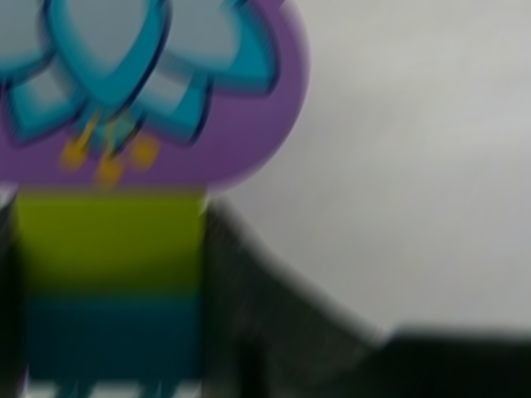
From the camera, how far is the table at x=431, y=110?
23.4 cm

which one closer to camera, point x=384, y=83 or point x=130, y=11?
point x=130, y=11

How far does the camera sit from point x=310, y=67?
22.6 cm

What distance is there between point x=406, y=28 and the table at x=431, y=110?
2.7 cm

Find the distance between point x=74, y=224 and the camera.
11.6 cm

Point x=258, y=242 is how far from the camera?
23.1 cm

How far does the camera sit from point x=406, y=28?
22.9 cm

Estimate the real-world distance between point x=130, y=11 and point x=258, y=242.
13.4 cm

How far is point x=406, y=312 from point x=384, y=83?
7.4 cm

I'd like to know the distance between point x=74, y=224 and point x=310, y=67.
12.8 cm

